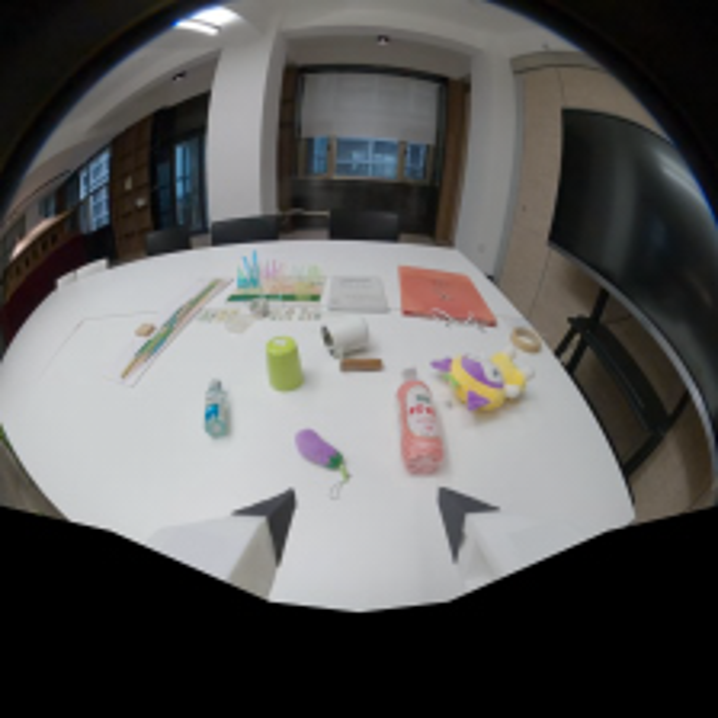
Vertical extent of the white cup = 7.6 cm
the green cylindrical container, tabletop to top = 9.1 cm
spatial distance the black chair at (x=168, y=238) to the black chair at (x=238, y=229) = 78.1 cm
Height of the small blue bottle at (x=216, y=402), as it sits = 4.2 cm
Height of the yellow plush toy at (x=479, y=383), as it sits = 8.4 cm
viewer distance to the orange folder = 88.4 cm
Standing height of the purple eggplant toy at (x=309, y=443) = 3.4 cm
